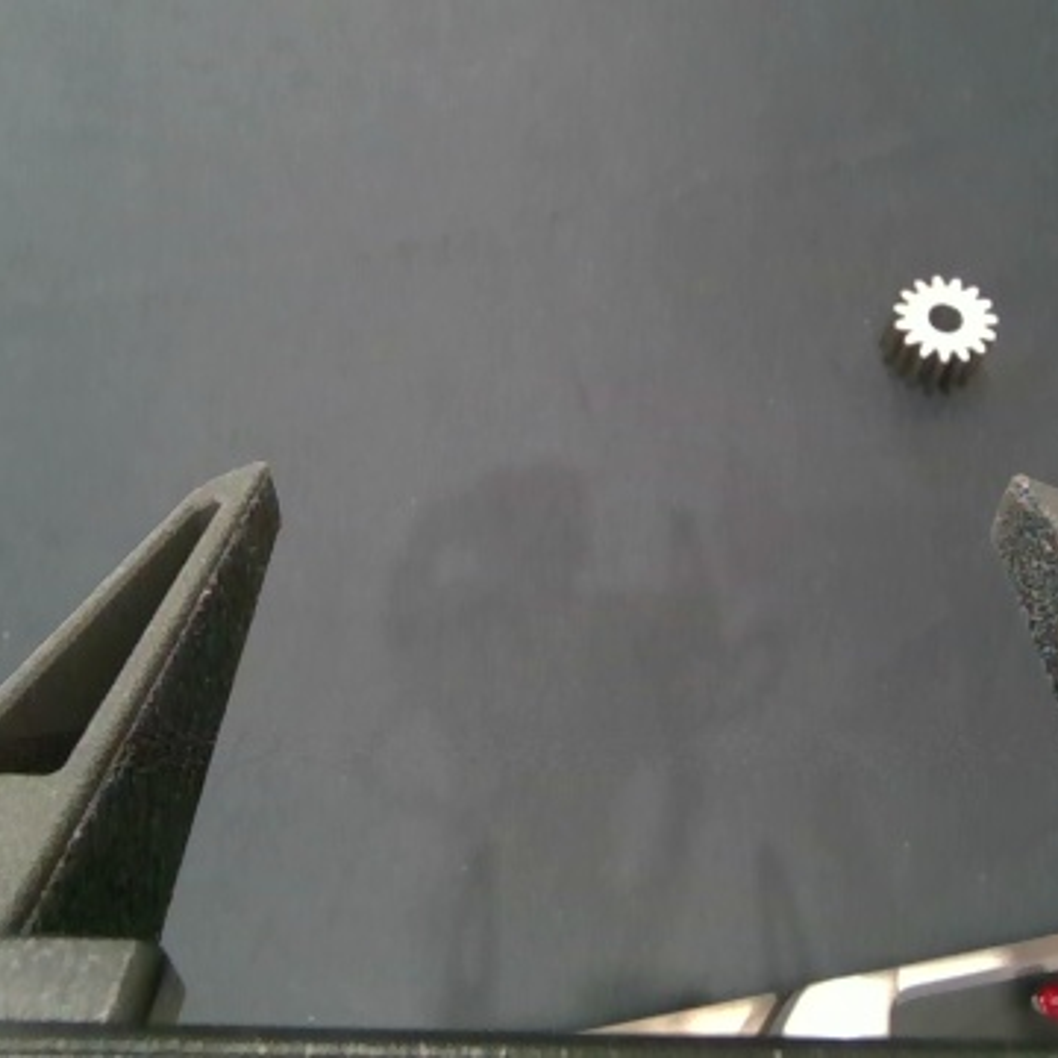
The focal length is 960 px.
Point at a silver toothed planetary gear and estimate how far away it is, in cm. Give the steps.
Pixel: (941, 333)
Endpoints: (923, 379), (959, 280)
Size in the image = sqrt((959 - 923)^2 + (379 - 280)^2) = 105 px
Real size ≈ 4.5 cm
Distance from the camera = focal length * real size / size in the image = 960 * 4.5 / 105 = 41.1 cm
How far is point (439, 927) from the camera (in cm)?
35.0
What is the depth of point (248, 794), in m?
0.372
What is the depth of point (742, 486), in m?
0.409
